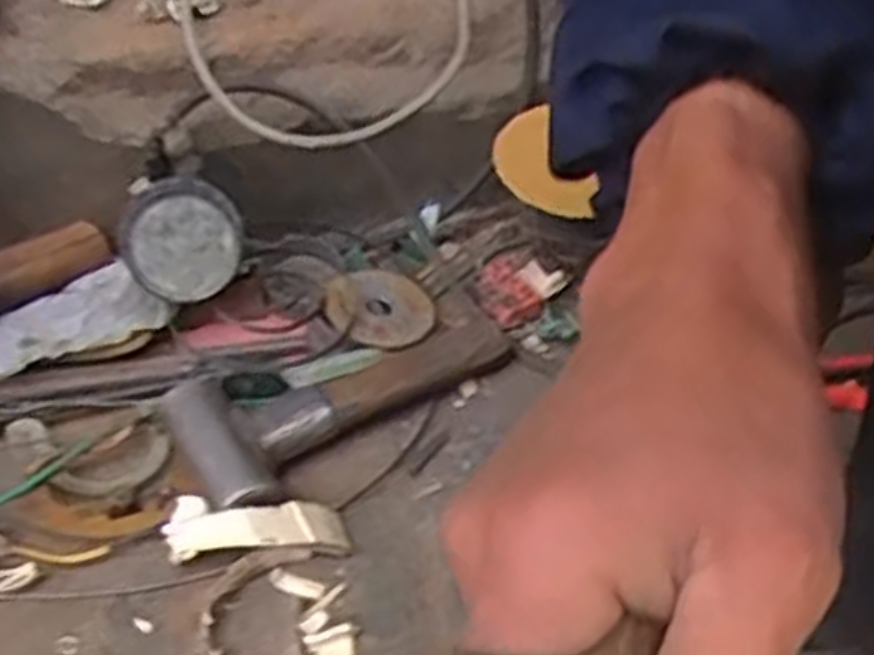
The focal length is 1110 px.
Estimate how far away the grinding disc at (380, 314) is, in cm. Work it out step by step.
Edges: (324, 309), (436, 310)
True size: about 7.0 cm
Size in the image = sqrt((436 - 324)^2 + (310 - 309)^2) = 112 px
Depth = focal length * true size / size in the image = 1110 * 7.0 / 112 = 69.4 cm
